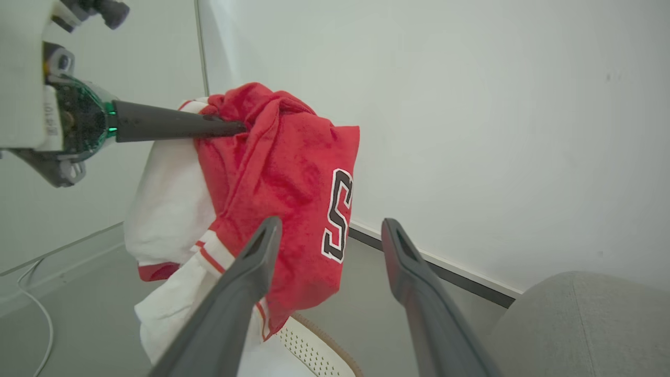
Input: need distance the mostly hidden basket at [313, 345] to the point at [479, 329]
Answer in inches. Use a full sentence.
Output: A straight line from the mostly hidden basket at [313, 345] to the point at [479, 329] would be 16.1 inches long.
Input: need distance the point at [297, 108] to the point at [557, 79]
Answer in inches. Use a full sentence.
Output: A straight line from the point at [297, 108] to the point at [557, 79] would be 20.7 inches long.
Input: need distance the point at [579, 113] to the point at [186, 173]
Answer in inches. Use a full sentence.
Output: A straight line from the point at [579, 113] to the point at [186, 173] would be 24.9 inches long.
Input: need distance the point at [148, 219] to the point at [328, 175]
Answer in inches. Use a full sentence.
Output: A straight line from the point at [148, 219] to the point at [328, 175] would be 5.2 inches long.
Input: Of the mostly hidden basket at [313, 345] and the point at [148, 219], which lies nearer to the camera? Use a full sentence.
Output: In the depth comparison of the mostly hidden basket at [313, 345] and the point at [148, 219], the closer one is the point at [148, 219].
